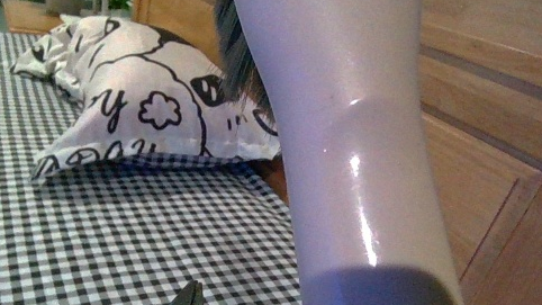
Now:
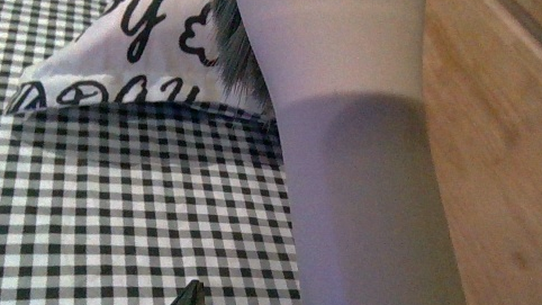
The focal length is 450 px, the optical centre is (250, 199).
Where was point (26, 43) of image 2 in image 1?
[24, 148]
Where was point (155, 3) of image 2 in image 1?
[120, 96]
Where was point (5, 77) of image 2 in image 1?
[17, 167]
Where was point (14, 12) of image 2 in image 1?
[9, 134]
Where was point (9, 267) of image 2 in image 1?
[60, 257]
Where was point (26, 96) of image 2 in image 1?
[44, 165]
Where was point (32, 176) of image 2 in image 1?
[56, 214]
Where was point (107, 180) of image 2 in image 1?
[107, 210]
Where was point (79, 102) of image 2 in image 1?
[81, 162]
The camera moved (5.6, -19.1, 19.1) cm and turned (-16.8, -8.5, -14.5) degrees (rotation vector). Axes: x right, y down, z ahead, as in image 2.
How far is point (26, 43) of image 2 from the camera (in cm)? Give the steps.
In image 1: (24, 148)
Lens distortion: small
Without the rotation = (24, 148) rotated by (16.8, 8.5, 14.5) degrees = (122, -36)
Parallax in x = 122 − 26 = 96 px
Pixels from centre = 122 − 250 = -128 px
Depth = (focal length × move right − pixels from centre × move ahead) / parallax = (450 × 5.6 − (-128) × 19.1) / 96 = (2520 − (-2444.8)) / 96 = 4964.8 / 96 = 51.7 cm
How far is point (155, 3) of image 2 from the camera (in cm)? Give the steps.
In image 1: (120, 96)
Lens distortion: small
Without the rotation = (120, 96) rotated by (16.8, 8.5, 14.5) degrees = (228, -76)
Parallax in y = -76 − 3 = -79 px
Pixels from centre = -76 − 199 = -275 px
Depth = (focal length × move down − pixels from centre × move ahead) / parallax = (450 × (-19.1) − (-275) × 19.1) / (-79) = (-8595 − (-5252.5)) / (-79) = -3342.5 / (-79) = 42.3 cm
